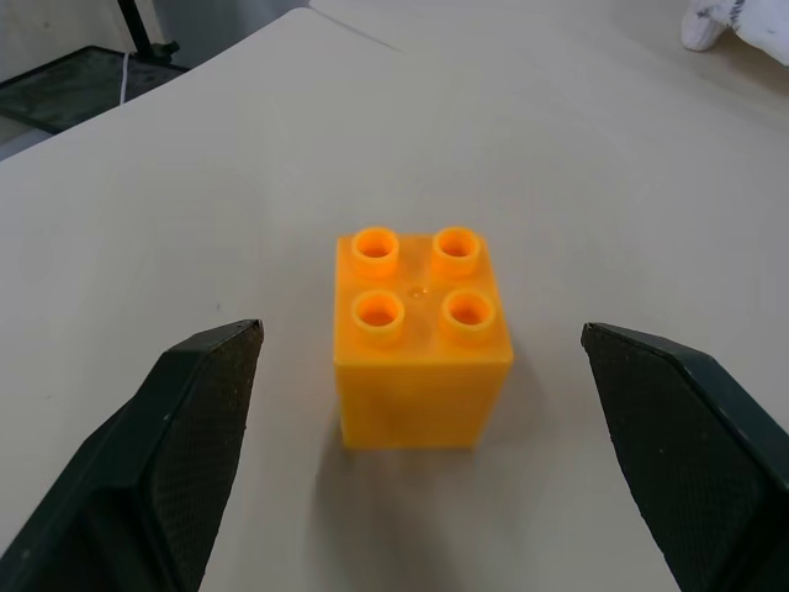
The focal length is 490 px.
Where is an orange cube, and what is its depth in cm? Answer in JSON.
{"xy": [419, 339], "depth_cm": 9.3}
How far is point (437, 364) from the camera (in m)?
0.090
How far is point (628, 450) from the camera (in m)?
0.083
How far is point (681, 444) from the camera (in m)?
0.069
